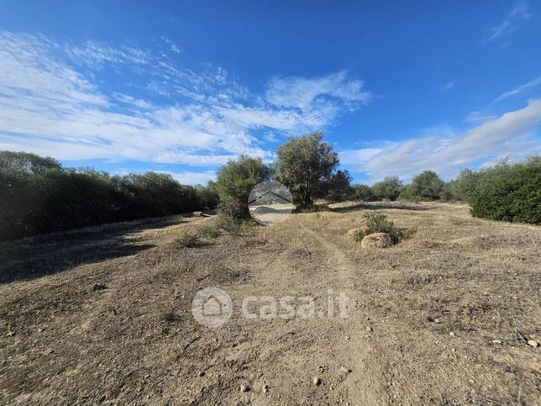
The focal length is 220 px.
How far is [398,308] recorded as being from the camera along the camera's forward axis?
340 cm

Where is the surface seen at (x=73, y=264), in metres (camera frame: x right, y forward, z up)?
(-5.44, 5.95, -1.69)

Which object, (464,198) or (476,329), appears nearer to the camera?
(476,329)

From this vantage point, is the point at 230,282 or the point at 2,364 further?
the point at 230,282

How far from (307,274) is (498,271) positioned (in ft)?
12.5

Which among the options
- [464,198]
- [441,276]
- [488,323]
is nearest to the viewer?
[488,323]

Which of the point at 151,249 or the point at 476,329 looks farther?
the point at 151,249

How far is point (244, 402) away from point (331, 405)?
0.78 metres

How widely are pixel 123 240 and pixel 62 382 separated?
332 inches

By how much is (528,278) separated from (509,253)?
1.80 metres

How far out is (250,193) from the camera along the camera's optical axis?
14586 millimetres

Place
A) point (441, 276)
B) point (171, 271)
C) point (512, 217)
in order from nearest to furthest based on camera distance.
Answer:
point (441, 276) → point (171, 271) → point (512, 217)

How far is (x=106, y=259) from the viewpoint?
6.46 meters

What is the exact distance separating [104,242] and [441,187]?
1643 inches

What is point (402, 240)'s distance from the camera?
7234 millimetres

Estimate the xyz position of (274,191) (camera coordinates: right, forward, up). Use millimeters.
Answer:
(315, 17969, 981)

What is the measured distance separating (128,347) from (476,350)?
407 cm

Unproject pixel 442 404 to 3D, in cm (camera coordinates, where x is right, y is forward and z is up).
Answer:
(145, 182, -171)

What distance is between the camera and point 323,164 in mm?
17641

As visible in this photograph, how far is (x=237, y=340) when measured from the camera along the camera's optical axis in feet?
9.34

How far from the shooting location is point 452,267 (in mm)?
4715

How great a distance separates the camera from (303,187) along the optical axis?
1811cm

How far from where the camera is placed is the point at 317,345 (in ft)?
8.86
